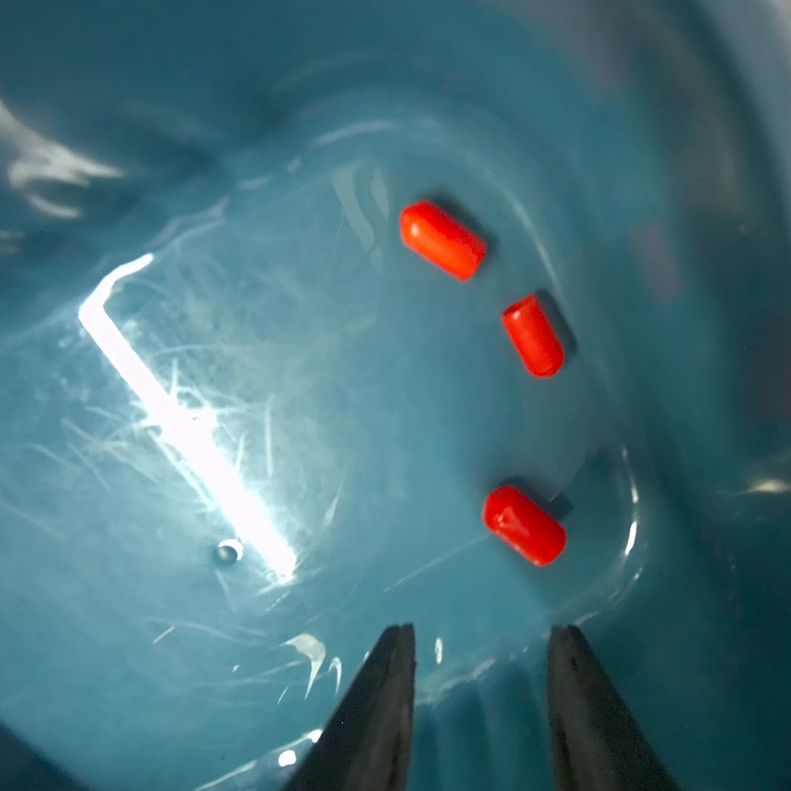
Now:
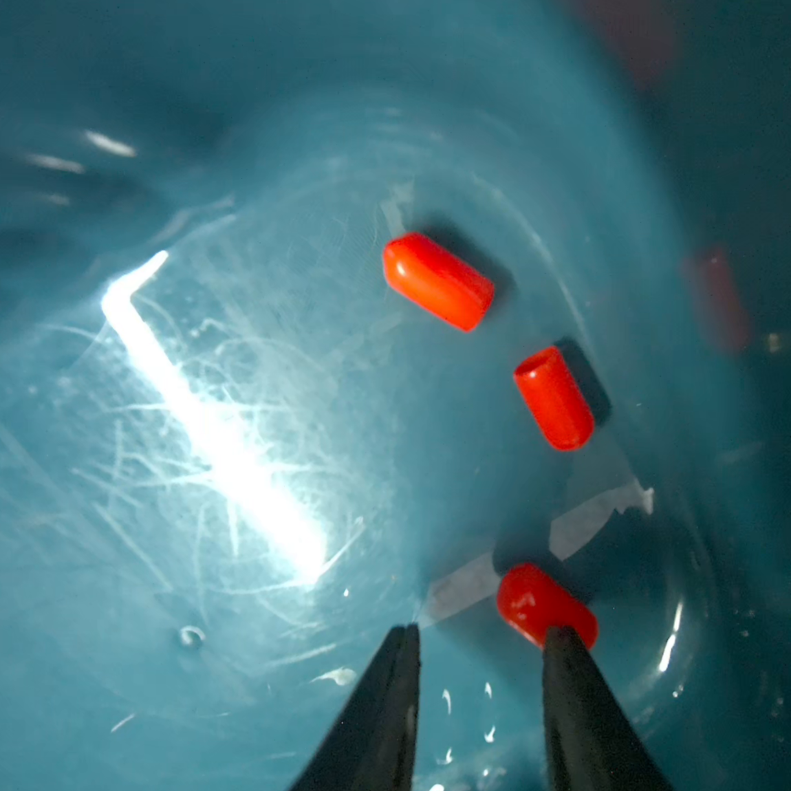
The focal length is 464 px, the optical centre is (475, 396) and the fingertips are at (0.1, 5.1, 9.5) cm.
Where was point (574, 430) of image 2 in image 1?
[549, 361]
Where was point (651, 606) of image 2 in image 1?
[611, 510]
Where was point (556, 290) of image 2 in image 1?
[533, 250]
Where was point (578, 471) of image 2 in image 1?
[551, 398]
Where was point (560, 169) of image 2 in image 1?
[535, 153]
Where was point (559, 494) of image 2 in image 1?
[536, 419]
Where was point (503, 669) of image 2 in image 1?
[490, 574]
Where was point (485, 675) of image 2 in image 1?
[475, 579]
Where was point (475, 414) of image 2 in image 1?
[470, 351]
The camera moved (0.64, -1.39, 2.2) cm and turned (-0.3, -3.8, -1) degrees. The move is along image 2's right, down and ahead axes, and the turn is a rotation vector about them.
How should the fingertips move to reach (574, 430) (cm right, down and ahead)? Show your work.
Match in image 1: (549, 361)
Lens distortion: small
With the camera's turn undone = (549, 361) rotated by (0.3, 3.8, 1) degrees = (582, 360)
Shift in y = 360 - 430 = -70 px
Pixels from centre = 360 - 396 = -36 px
Depth = (focal length * move down - pixels from centre * move ahead) / shift = (464 * (-1.39) - (-36) * 2.2) / (-70) = (-644.96 - (-79.2)) / (-70) = -565.76 / (-70) = 8.1 cm
Right of the camera = (x - centre x) * depth / focal length = (574 - 475) * 8.1 / 464 = 1.7 cm
Down from the camera = (y - centre y) * depth / focal length = (430 - 396) * 8.1 / 464 = 0.6 cm
From the fingertips = (right, down, depth) - fingertips = (1.7, 0.6, 8.1) - (0.1, 5.1, 9.5) = (1.6, -4.5, -1.4) cm
Would the fingertips close on that exact spot? no
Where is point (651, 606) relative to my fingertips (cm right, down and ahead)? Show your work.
Match in image 1: (611, 510)
Lens distortion: small
With the camera's turn undone = (611, 510) rotated by (0.3, 3.8, 1) degrees = (643, 513)
Shift in y = 513 - 606 = -93 px
Pixels from centre = 513 - 396 = 117 px
Depth = (focal length * move down - pixels from centre * move ahead) / shift = (464 * (-1.39) - 117 * 2.2) / (-93) = (-644.96 - 257.4) / (-93) = -902.36 / (-93) = 9.7 cm
Right of the camera ≈ 3.7 cm
Down from the camera ≈ 4.1 cm
From the fingertips = (right, down, depth) - fingertips = (3.7, 4.1, 9.7) - (0.1, 5.1, 9.5) = (3.6, -1.0, 0.2) cm
Would the fingertips close on that exact spot? maybe
